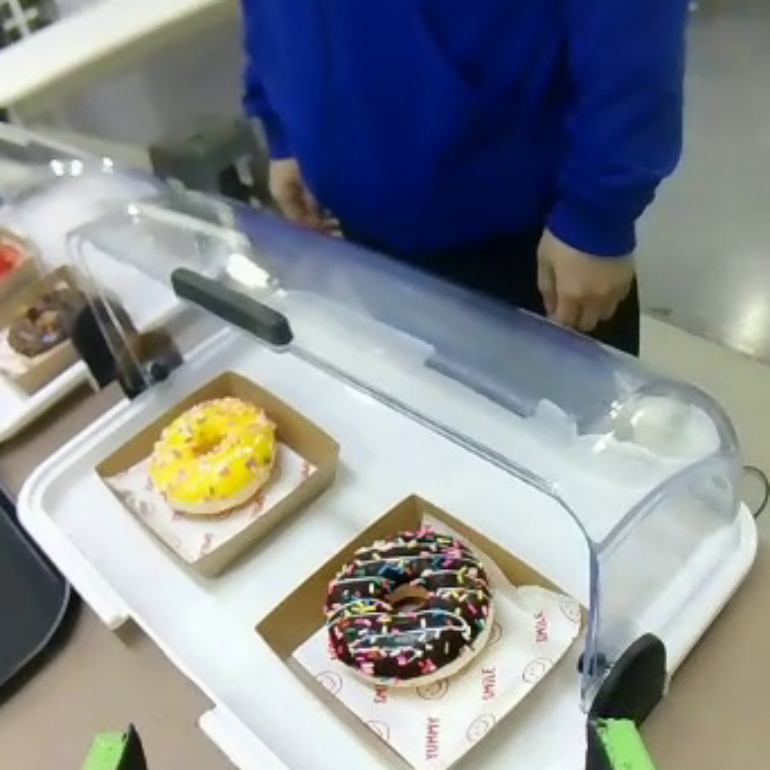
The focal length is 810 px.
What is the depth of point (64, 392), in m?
0.666
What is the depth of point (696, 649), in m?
0.435
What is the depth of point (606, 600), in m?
0.328
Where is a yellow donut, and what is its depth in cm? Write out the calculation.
Pixel: (215, 458)
Opposite edges: (169, 502), (260, 411)
Apparent span = √((260 - 169)² + (502 - 411)²) = 129 px
Real span ≈ 9.0 cm
Depth = focal length × real span / apparent span = 810 × 9.0 / 129 = 56.5 cm
